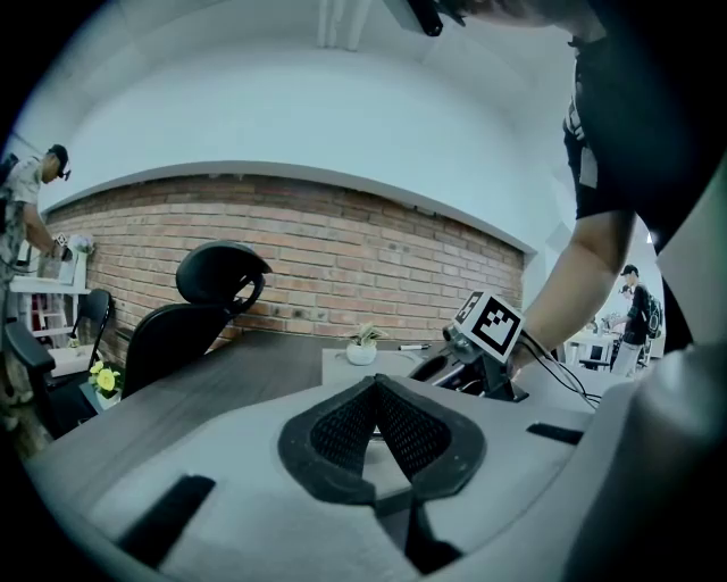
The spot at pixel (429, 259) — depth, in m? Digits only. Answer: 0.836
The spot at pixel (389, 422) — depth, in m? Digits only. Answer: 0.086
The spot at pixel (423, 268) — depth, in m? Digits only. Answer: 0.824
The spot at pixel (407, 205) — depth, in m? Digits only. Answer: 0.807
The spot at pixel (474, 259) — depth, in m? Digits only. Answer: 0.914
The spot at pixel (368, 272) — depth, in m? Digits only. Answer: 0.754
